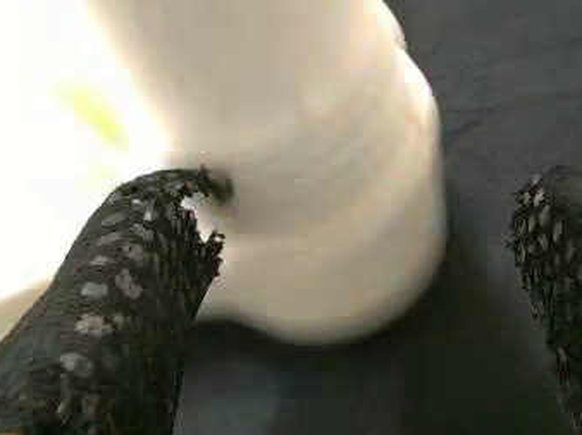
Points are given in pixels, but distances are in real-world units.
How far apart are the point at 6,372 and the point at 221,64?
0.044m

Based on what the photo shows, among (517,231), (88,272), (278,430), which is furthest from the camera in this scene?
(278,430)

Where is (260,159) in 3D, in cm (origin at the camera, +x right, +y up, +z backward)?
(-0.4, 0.8, -10.0)

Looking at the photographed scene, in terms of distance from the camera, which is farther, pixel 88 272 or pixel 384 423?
pixel 384 423

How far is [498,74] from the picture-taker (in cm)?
17.2

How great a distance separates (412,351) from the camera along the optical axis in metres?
0.137

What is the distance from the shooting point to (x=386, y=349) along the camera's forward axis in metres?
0.138

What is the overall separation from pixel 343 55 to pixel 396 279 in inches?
2.03

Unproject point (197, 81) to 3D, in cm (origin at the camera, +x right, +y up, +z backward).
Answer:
(-1.2, 1.8, -8.9)

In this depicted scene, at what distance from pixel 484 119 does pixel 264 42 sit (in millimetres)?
94

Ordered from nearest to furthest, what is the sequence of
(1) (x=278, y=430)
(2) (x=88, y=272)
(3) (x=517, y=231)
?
(2) (x=88, y=272) < (3) (x=517, y=231) < (1) (x=278, y=430)

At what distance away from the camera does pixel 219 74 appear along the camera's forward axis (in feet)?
0.291

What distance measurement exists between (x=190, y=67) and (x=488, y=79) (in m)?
0.106

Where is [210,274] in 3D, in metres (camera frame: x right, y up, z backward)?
(-0.011, -0.008, -0.099)

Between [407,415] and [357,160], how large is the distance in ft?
0.173

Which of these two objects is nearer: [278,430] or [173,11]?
[173,11]

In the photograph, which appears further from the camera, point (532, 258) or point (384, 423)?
point (384, 423)

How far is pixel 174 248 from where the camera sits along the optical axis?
3.28 inches

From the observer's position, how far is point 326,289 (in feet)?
0.414

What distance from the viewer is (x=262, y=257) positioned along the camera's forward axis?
0.388 ft

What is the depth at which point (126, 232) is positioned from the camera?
0.254 feet

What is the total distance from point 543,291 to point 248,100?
46mm

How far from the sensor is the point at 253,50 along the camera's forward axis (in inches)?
3.43
